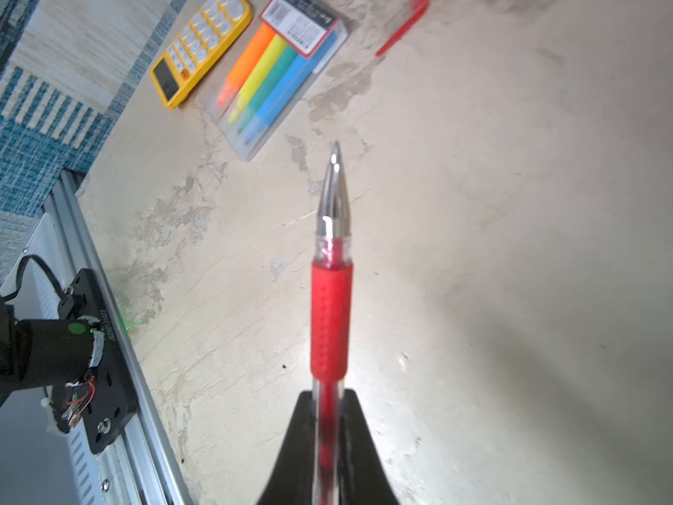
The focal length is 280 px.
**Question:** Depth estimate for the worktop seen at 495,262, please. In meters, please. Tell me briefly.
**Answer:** The camera sees the worktop seen at 495,262 at a depth of 0.166 m.

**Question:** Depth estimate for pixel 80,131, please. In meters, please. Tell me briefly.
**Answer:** The camera sees pixel 80,131 at a depth of 0.445 m.

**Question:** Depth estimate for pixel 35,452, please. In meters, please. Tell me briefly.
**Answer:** The camera sees pixel 35,452 at a depth of 0.333 m.

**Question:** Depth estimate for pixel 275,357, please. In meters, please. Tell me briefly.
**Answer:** The camera sees pixel 275,357 at a depth of 0.217 m.

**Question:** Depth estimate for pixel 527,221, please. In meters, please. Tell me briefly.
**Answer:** The camera sees pixel 527,221 at a depth of 0.163 m.

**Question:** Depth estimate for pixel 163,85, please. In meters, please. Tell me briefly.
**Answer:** The camera sees pixel 163,85 at a depth of 0.333 m.

